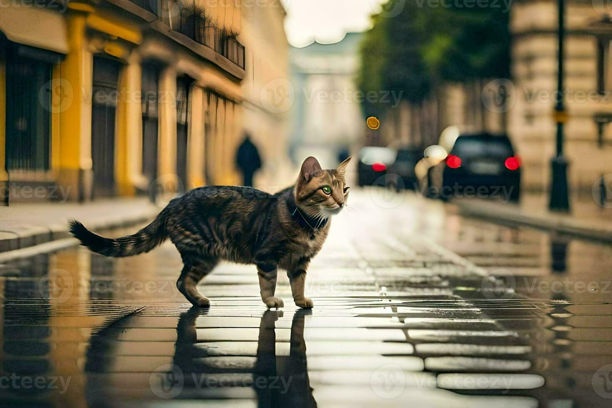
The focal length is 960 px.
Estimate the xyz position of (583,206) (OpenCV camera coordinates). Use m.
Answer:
(6.44, 0.05, 22.23)

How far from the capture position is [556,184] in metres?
20.0

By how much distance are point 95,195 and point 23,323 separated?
16.2 m

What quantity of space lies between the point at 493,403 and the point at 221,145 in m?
5.33

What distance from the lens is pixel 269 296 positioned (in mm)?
7227

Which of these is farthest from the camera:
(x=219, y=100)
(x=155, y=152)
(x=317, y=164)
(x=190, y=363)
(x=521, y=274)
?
(x=155, y=152)

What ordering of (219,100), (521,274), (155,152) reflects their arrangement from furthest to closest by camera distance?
(155,152), (521,274), (219,100)

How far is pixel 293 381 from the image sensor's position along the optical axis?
4.87 metres

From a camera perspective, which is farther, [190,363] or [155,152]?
[155,152]

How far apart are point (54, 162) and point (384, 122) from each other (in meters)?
49.0

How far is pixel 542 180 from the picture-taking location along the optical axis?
31266 mm

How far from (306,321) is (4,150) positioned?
4.40 metres

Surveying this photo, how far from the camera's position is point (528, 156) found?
3156 centimetres

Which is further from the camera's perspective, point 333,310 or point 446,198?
point 446,198

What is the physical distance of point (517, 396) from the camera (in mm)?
4578

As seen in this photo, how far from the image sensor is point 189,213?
282 inches

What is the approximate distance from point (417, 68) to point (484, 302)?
133 ft

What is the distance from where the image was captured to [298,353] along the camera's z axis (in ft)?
18.4

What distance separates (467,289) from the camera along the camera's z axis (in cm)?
880

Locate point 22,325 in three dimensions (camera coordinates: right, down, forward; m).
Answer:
(-1.92, 0.82, 6.49)

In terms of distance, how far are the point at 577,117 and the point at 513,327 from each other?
25541mm

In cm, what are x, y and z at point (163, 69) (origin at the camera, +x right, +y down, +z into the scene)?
(-160, -151, 1075)

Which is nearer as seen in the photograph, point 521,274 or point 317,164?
point 317,164
